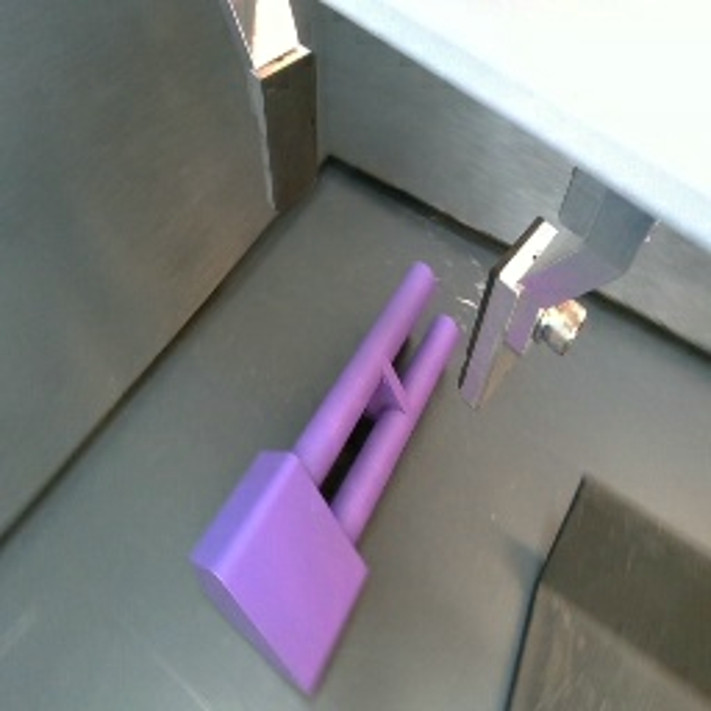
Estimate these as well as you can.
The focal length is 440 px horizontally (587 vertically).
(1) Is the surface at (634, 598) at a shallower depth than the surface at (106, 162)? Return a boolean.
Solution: true
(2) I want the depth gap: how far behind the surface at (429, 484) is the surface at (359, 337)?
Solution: I'd say 0.040 m.
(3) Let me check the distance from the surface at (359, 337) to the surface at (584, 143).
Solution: Just about 0.192 m.
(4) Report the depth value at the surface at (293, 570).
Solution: 0.153 m or so.
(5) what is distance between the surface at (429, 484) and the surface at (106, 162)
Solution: My estimate is 0.203 m.
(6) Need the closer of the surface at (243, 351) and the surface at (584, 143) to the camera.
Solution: The surface at (584, 143) sits closer.
